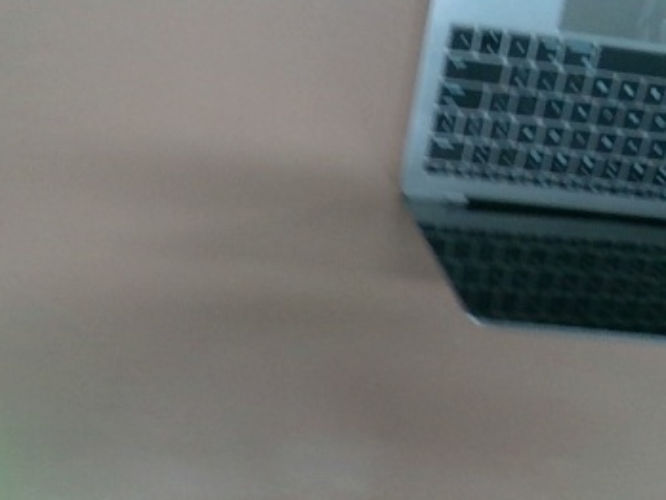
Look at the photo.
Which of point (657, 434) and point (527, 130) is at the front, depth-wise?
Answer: Point (527, 130).
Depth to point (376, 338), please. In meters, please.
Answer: 0.573m.
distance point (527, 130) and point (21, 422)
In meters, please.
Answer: 0.445m.
